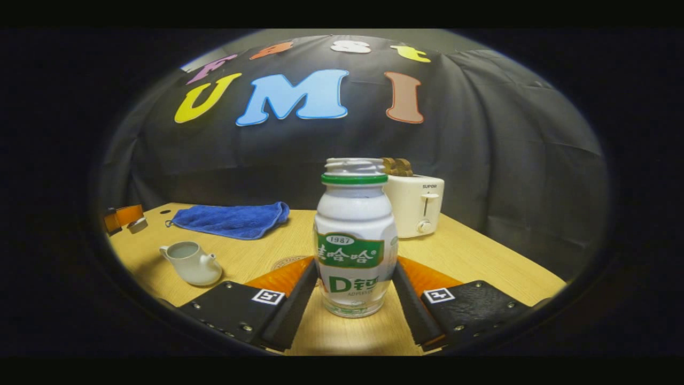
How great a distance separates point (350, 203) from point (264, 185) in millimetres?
497

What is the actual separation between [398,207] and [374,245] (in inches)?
9.31

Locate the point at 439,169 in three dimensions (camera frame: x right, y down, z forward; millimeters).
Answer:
(350, -156, 526)

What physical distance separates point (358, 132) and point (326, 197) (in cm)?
45.8

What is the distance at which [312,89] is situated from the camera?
427 millimetres

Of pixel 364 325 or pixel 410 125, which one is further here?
pixel 410 125

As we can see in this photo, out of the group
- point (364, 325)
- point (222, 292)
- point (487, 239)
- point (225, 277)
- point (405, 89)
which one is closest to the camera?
point (222, 292)

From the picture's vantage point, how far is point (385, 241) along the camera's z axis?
0.342 ft

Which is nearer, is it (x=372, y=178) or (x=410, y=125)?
(x=372, y=178)

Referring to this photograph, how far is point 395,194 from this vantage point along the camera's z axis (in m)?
0.319

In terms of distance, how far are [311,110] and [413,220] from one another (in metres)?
0.450

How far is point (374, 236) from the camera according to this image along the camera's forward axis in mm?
100

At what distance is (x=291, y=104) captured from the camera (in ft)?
1.444

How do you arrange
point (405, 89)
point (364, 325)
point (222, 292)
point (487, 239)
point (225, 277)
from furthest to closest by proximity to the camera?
point (405, 89) → point (487, 239) → point (225, 277) → point (364, 325) → point (222, 292)

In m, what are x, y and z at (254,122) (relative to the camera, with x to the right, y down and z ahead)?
(-0.268, -0.315, 0.450)

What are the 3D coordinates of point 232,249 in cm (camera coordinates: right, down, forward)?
(-19.7, 8.5, 27.4)

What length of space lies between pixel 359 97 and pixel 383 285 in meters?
0.563

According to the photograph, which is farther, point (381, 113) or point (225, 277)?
point (381, 113)

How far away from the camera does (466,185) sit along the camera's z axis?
21.30 inches

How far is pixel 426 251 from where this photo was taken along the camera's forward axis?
27.9 cm

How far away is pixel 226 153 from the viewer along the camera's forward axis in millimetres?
479

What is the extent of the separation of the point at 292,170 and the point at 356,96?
33.5 cm

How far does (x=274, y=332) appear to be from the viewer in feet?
0.175
